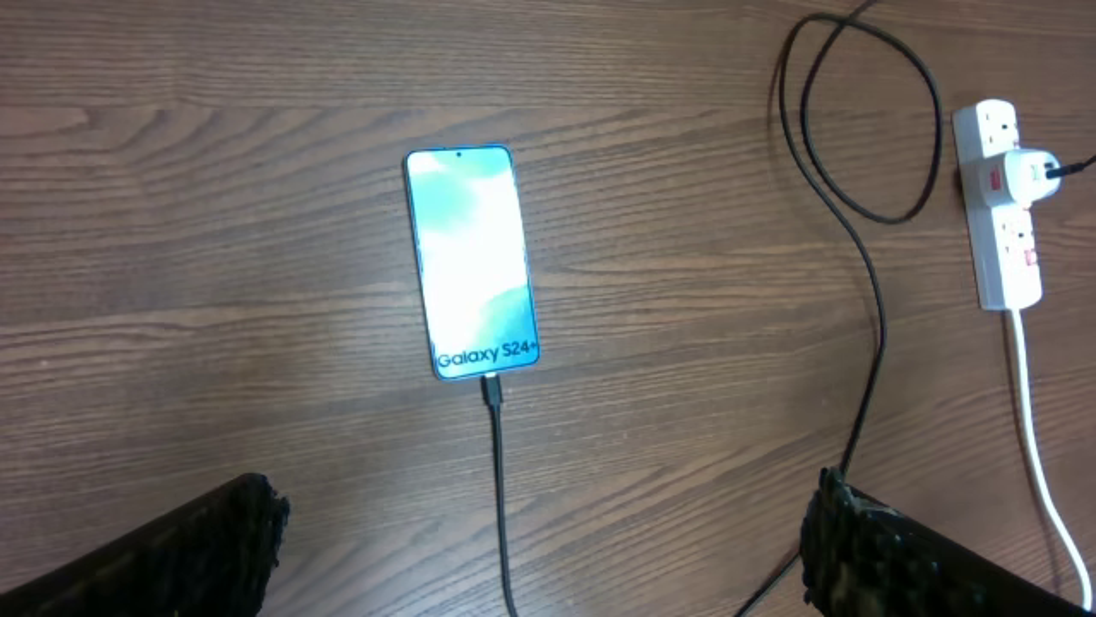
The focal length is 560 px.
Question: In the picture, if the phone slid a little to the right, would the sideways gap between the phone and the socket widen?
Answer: no

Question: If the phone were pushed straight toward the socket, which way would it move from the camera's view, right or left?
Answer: right

